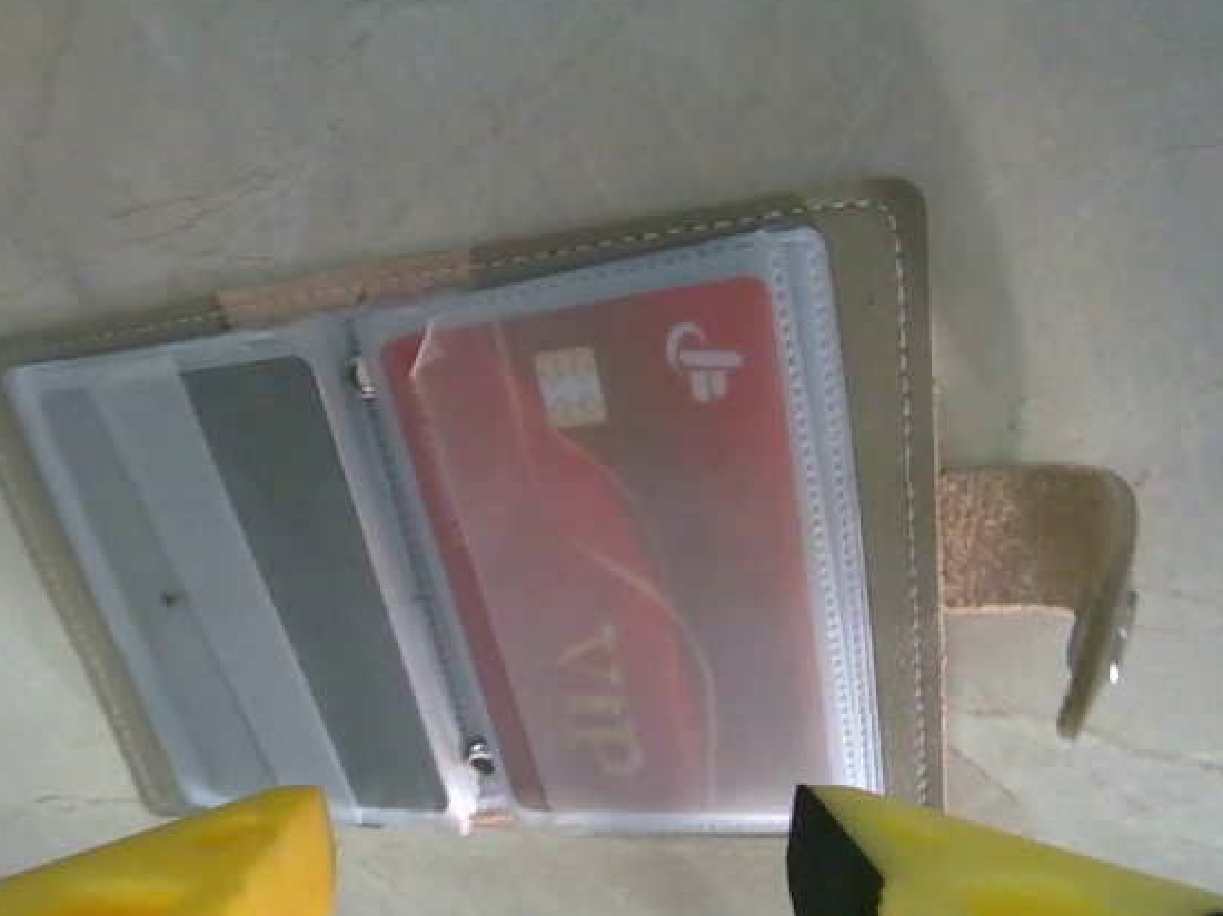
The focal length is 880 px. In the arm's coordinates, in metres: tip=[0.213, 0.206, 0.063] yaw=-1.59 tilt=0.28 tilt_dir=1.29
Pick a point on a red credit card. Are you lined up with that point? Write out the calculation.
Red credit card: pixel (614, 545)
Where the gripper would land: (638, 624)
Error right in the image: about -0.003 m
Error up in the image: about 0.013 m
Image right, in the arm's axes = (cos(yaw), sin(yaw)) = (cos(-1.59), sin(-1.59)) = (-0.019, -1.000)
Image up, in the arm's axes = (-sin(yaw), cos(yaw)) = (1.000, -0.019)
Move = error right * image right + error up * image up = -0.003 * (-0.019, -1.000) + 0.013 * (1.000, -0.019) = (0.013, 0.003) m
Goal = tip + move = (0.213, 0.206) + (0.013, 0.003) = (0.226, 0.209) m
Length of the move = sqrt(0.013^2 + 0.003^2) = 0.013 m
Lined up (within 0.02 m)? 0.013 < 0.02, so yes
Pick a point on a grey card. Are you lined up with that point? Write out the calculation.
Grey card: pixel (272, 570)
Where the gripper would land: (638, 624)
Error right in the image: about -0.061 m
Error up in the image: about 0.003 m
Image right, in the arm's axes = (cos(yaw), sin(yaw)) = (cos(-1.59), sin(-1.59)) = (-0.019, -1.000)
Image up, in the arm's axes = (-sin(yaw), cos(yaw)) = (1.000, -0.019)
Move = error right * image right + error up * image up = -0.061 * (-0.019, -1.000) + 0.003 * (1.000, -0.019) = (0.004, 0.061) m
Goal = tip + move = (0.213, 0.206) + (0.004, 0.061) = (0.217, 0.267) m
Length of the move = sqrt(0.004^2 + 0.061^2) = 0.061 m
Lined up (within 0.02 m)? 0.061 >= 0.02, so no
